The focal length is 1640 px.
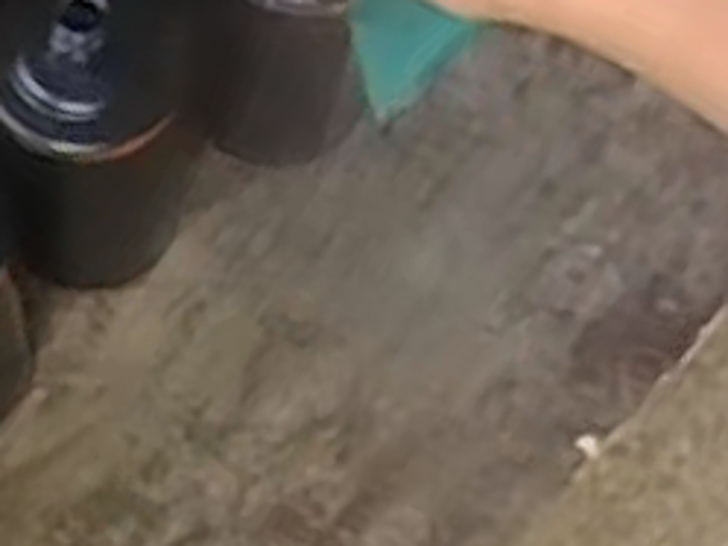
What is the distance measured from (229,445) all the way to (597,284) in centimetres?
20.1

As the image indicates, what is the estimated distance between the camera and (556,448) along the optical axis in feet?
2.585

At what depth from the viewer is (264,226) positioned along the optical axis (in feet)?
2.669

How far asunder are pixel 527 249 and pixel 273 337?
0.135m

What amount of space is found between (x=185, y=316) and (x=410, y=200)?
12.6 cm

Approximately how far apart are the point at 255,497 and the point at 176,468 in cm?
3.9

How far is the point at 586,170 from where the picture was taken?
84.8cm

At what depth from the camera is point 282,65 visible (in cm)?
77.9

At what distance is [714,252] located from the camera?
83.3 centimetres

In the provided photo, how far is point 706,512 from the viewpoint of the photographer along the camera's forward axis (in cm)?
91.6

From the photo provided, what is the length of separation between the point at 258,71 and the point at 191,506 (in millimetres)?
208

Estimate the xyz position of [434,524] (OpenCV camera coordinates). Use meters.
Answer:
(0.030, 0.115, 0.771)

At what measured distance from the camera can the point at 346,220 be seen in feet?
2.688

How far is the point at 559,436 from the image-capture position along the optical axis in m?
0.790

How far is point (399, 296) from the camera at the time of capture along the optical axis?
825 millimetres

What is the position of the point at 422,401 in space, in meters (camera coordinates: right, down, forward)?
(0.026, 0.060, 0.789)

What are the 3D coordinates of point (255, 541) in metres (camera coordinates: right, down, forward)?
(-0.050, 0.123, 0.755)
